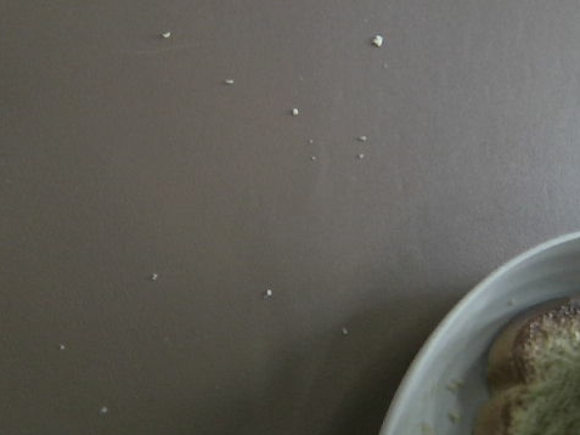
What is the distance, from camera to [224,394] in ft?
0.542

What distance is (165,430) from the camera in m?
0.159

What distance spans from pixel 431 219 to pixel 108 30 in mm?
122

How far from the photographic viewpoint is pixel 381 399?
17.6 centimetres

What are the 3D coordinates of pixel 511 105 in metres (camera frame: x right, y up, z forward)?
(0.085, 0.043, 0.214)

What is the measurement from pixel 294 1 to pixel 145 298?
11.4 centimetres

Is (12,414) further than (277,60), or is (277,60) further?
(277,60)

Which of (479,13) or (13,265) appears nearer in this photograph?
(13,265)

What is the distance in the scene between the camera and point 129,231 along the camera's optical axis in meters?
0.169

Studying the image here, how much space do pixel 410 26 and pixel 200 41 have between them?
7.9 centimetres

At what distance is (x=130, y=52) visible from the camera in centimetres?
18.2

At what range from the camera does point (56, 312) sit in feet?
0.524

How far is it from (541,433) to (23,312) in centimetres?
14.8

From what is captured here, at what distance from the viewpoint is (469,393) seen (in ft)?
0.565

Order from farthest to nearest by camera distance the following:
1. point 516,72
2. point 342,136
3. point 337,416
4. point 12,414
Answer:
point 516,72 → point 342,136 → point 337,416 → point 12,414

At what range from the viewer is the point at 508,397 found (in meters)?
0.162

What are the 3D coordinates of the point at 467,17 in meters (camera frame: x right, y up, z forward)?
(0.069, 0.078, 0.218)

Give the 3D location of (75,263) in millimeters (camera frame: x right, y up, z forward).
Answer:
(-61, -13, 164)

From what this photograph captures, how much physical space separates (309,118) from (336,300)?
62mm

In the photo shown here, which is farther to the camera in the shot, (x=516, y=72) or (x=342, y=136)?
(x=516, y=72)

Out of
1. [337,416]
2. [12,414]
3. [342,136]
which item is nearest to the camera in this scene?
[12,414]

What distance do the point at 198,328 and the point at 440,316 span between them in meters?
0.080

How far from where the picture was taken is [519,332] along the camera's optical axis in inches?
6.65
